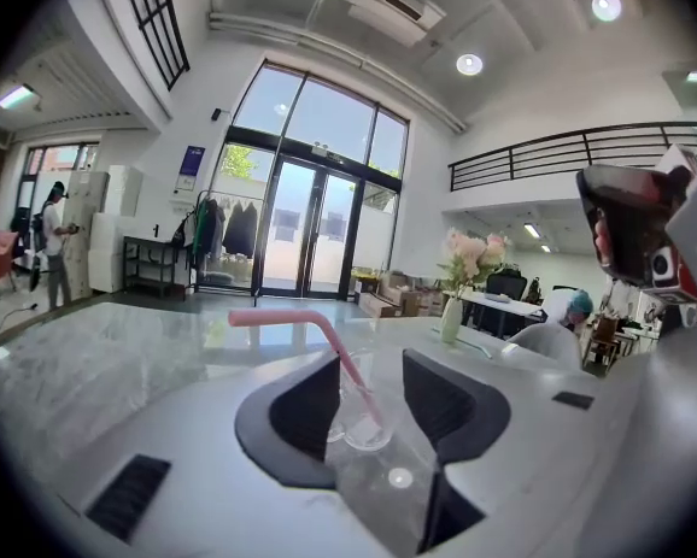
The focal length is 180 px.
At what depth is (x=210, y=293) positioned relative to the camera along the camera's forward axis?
2633mm

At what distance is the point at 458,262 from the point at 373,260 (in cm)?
340.0

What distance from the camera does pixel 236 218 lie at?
8.470ft

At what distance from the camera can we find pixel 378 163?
11.574 ft

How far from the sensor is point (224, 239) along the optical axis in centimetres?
256.5

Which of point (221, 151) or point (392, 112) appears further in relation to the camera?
point (392, 112)

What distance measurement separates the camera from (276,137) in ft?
8.76

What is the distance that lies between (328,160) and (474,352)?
3748mm

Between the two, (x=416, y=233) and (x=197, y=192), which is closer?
(x=197, y=192)

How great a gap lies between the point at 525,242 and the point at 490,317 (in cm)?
641.0

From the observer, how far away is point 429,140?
358.8 cm

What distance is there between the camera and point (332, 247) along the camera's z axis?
354.1 centimetres

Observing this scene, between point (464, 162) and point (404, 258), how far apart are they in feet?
9.96

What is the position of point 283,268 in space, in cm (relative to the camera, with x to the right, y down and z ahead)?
(-119.7, -19.4, 328.8)

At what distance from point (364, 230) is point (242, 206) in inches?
91.64

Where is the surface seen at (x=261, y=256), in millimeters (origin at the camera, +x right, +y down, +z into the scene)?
(-1536, -388, 3024)

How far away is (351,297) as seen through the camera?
12.178 feet

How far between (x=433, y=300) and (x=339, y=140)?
3.80 meters

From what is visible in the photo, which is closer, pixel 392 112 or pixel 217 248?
pixel 217 248

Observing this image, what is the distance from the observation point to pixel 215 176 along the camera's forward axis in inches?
95.77

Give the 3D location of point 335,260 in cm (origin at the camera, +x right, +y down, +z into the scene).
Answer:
(-25.3, -36.0, 361.0)
